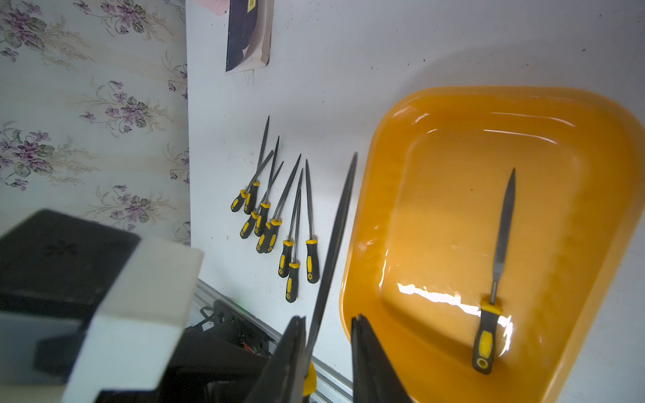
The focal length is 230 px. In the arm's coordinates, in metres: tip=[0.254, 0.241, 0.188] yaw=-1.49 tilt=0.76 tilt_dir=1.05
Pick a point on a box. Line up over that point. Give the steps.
Box: pixel (443, 222)
Going straight down, the gripper lands at: (432, 243)
Gap right in the picture ≈ 0.011 m
Gap up in the picture ≈ 0.022 m
Picture right, in the arm's axes = (cos(yaw), sin(yaw)) = (cos(-1.49), sin(-1.49)) = (0.081, -0.997)
Picture up, in the arm's axes = (-sin(yaw), cos(yaw)) = (0.997, 0.081)
Move = gap right × picture right + gap up × picture up = 0.011 × (0.081, -0.997) + 0.022 × (0.997, 0.081) = (0.023, -0.009) m
Target = tip + move = (0.254, 0.241) + (0.023, -0.009) = (0.277, 0.232) m
Length of the move = √(0.023² + (-0.009)²) = 0.025 m
Lined up before the move (within 0.02 m)? 0.025 ≥ 0.02, so no
